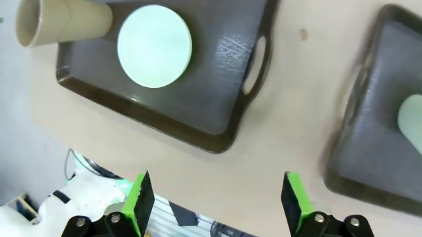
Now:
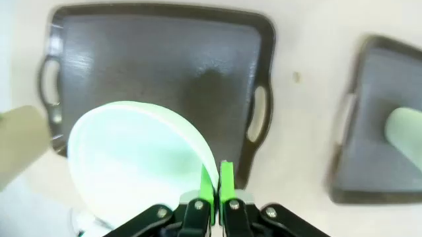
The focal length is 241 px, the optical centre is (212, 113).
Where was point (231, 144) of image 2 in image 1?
[225, 94]
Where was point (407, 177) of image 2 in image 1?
[414, 181]
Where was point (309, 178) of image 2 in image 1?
[303, 152]
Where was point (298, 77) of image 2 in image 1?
[305, 35]
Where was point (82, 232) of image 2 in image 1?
[75, 174]
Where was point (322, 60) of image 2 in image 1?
[333, 22]
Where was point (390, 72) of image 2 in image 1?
[409, 52]
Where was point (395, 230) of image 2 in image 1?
out of view
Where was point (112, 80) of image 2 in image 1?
[123, 18]
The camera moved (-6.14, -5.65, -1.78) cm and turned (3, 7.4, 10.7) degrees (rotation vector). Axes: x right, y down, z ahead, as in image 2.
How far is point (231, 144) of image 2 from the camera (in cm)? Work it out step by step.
In image 1: (225, 94)
Lens distortion: small
With the camera's turn undone = (225, 94) rotated by (-3, -7.4, -10.7) degrees = (191, 107)
Disparity in x = 191 - 231 = -40 px
Pixels from centre = 191 - 212 = -21 px
Depth = (focal length × move right - pixels from centre × move ahead) / disparity = (241 × (-6.14) - (-21) × (-1.78)) / (-40) = (-1479.74 - 37.38) / (-40) = -1517.12 / (-40) = 37.9 cm
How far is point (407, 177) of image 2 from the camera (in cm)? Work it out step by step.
In image 1: (414, 181)
Lens distortion: too large to triangulate
Depth by eye ≈ 34.9 cm
